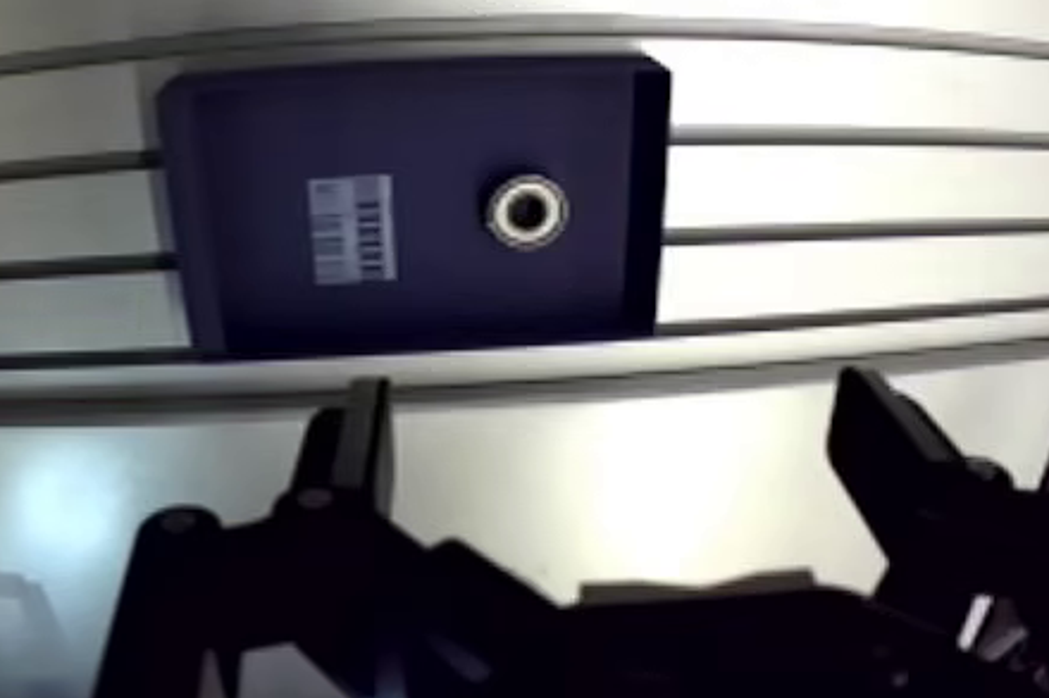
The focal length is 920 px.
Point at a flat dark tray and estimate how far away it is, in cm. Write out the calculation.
Position in the image: (263, 287)
Edge pixels: (172, 217), (665, 193)
Apparent size = √((665 - 172)² + (217 - 193)²) = 494 px
Real size ≈ 21.0 cm
Depth = focal length × real size / apparent size = 920 × 21.0 / 494 = 39.1 cm
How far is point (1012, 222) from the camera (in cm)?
44.1
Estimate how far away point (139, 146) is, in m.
0.386
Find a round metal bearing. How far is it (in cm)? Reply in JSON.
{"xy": [525, 210], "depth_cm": 40.4}
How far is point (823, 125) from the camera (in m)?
0.408
